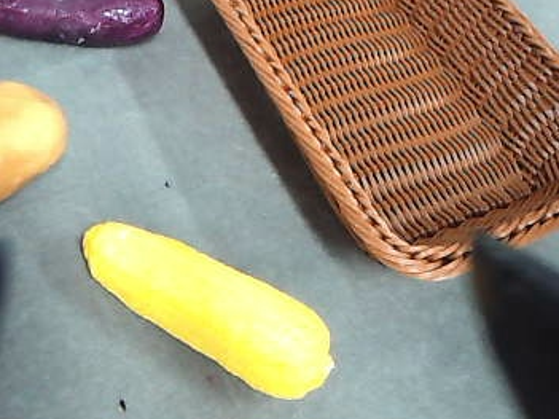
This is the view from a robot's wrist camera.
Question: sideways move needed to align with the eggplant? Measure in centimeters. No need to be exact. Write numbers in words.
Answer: Thirteen centimetres to the left.

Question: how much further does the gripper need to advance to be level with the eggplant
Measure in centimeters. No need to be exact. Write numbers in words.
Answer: Thirty-two centimetres.

